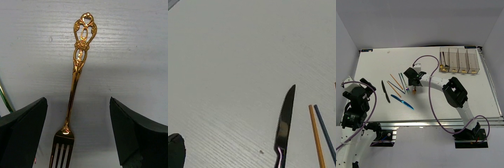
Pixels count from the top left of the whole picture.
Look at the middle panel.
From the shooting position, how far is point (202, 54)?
1.504ft

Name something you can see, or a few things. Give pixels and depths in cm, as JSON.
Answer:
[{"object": "black knife", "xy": [281, 150], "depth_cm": 41.5}]

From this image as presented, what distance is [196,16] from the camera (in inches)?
19.18

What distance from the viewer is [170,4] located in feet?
1.616

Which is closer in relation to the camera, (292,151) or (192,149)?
(192,149)

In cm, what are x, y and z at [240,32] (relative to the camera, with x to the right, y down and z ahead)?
(-1.9, -8.8, 49.4)

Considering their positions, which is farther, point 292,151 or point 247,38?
point 247,38

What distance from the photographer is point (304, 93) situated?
47.1cm

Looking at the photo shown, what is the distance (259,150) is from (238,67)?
14.1 centimetres

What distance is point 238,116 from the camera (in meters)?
0.426

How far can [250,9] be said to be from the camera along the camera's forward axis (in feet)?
1.708

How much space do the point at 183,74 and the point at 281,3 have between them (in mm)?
239

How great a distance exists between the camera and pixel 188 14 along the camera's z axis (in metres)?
0.485

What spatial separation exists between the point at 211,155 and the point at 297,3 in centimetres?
33.8

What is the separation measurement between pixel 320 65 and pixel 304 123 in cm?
12.0

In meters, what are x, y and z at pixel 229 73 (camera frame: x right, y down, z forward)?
(-0.035, -0.016, 0.455)

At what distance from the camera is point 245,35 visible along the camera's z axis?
0.493 meters

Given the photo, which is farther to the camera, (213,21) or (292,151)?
(213,21)
